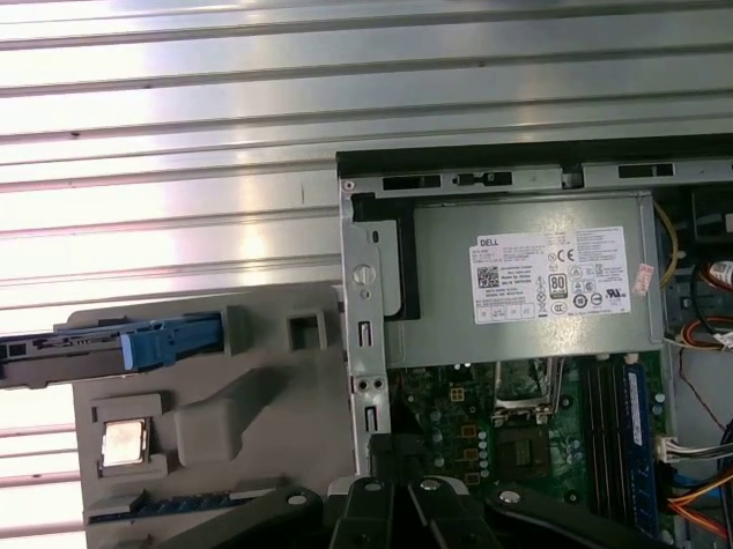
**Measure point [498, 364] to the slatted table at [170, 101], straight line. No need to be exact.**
342 mm.

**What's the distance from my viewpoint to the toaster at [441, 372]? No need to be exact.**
Toaster not found.

